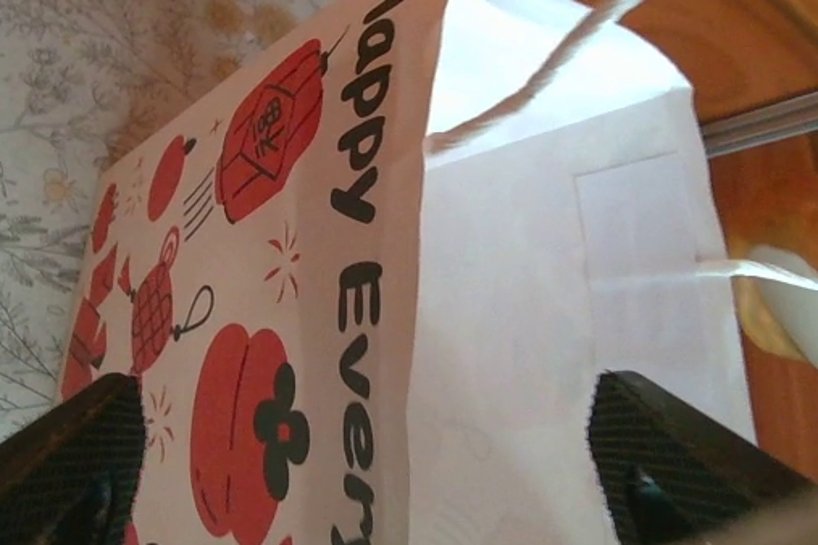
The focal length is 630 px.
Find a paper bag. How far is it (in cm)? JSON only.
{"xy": [289, 271], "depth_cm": 15.5}
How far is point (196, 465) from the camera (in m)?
0.178
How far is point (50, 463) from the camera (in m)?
0.068
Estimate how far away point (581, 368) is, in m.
0.240
